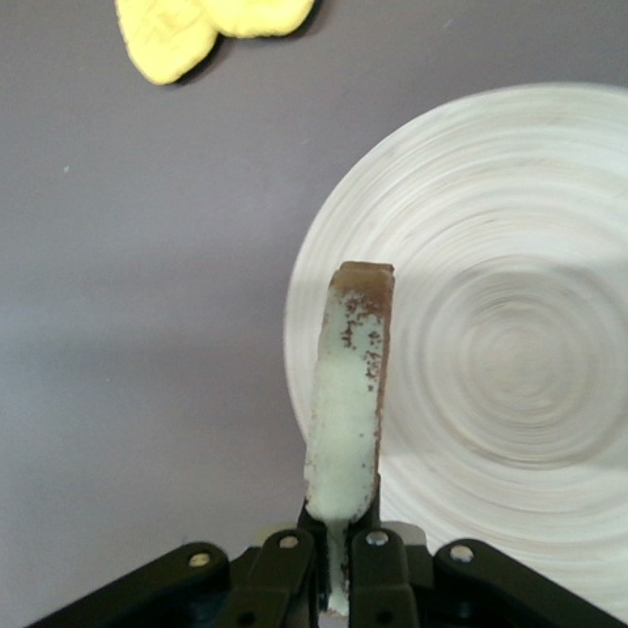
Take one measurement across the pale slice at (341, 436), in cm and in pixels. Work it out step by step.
Physical span: about 1.9 cm
Opposite edges: (307, 434), (378, 440)
Span in pixels = sqrt((378 - 307)^2 + (440 - 434)^2) = 71 px
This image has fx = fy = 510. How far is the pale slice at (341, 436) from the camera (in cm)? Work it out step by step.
Distance = focal length * physical span / span in pixels = 510 * 1.9 / 71 = 13.6 cm
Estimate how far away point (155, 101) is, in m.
0.406
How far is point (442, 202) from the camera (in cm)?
29.0
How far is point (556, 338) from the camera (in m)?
0.284
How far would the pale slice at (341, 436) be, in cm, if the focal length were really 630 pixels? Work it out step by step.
Distance = focal length * physical span / span in pixels = 630 * 1.9 / 71 = 16.9 cm
